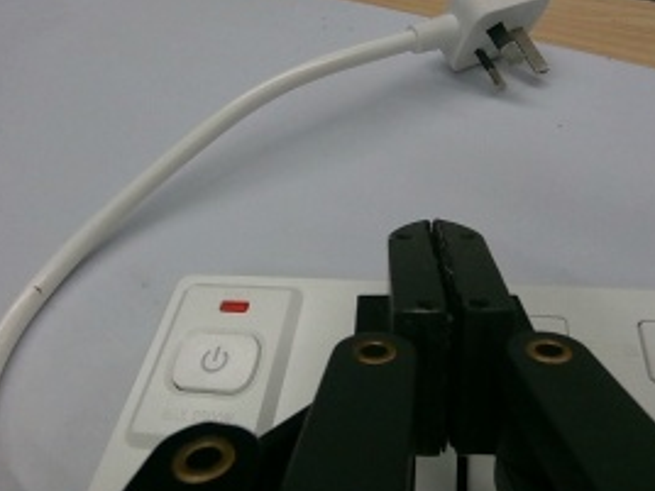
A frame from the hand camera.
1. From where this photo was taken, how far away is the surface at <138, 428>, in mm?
about 104 millimetres
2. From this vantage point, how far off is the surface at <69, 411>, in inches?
about 5.7 inches
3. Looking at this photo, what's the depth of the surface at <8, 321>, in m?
about 0.161 metres
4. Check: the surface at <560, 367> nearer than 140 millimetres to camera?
yep
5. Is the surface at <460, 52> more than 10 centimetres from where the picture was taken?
yep
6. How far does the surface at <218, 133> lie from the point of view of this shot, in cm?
about 18.0 centimetres
